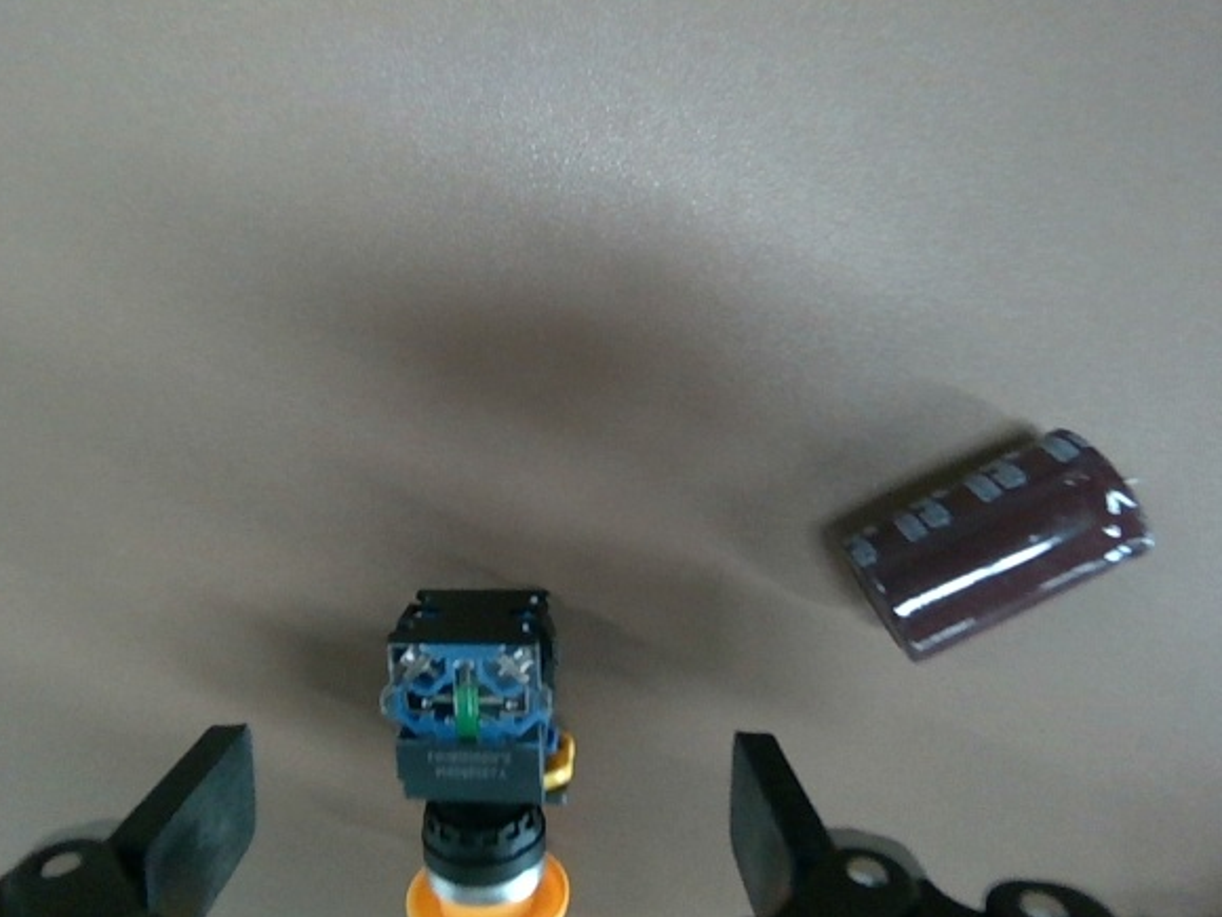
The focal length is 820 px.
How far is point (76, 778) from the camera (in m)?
0.216
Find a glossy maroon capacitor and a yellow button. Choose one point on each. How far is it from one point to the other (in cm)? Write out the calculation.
Glossy maroon capacitor: at (999, 547), depth ≈ 16.0 cm
Yellow button: at (483, 772), depth ≈ 17.6 cm
Gap in the image plane ≈ 11.5 cm
Depth gap = 17.6 - 16.0 = 1.6 cm
Distance = √(gap in the image plane² + depth gap²) = √(11.5² + 1.6²) = 11.6 cm
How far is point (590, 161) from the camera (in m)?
0.170
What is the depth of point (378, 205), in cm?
17.5
